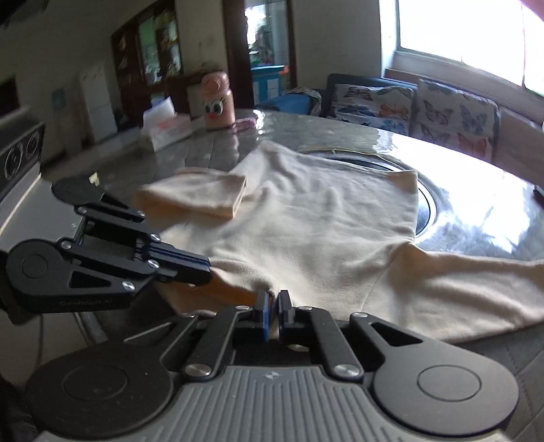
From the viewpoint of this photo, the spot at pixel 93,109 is 3.19 m away.
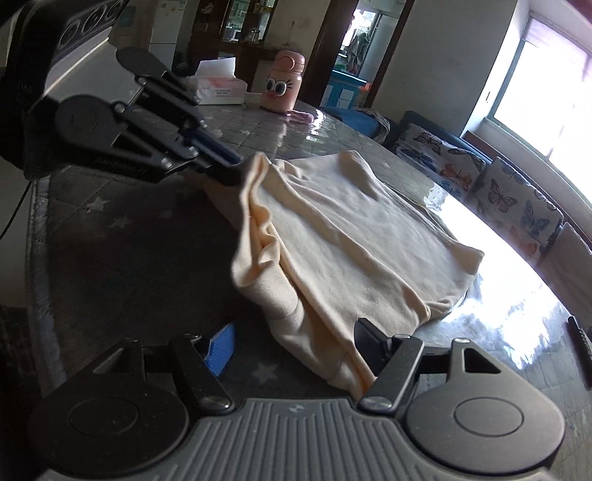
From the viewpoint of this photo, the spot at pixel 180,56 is 3.46 m away.
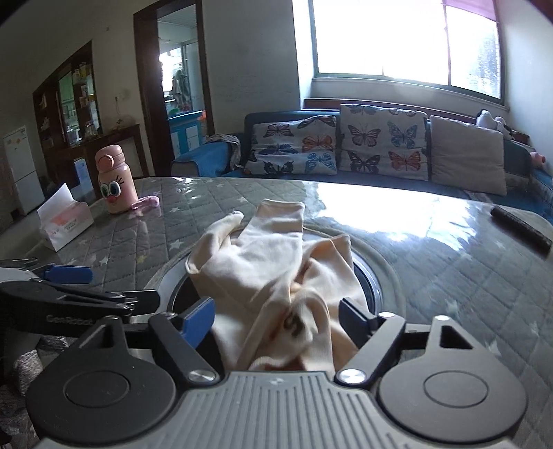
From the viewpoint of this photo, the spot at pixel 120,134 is 2.17 m away.
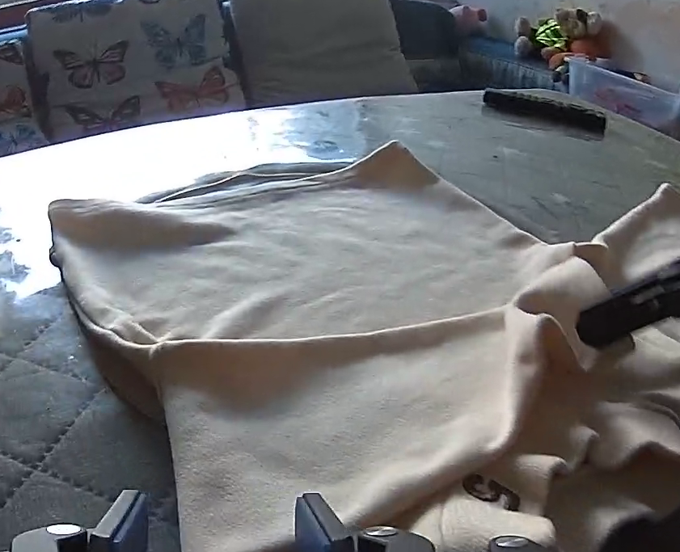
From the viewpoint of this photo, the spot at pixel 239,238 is 0.37 m away.
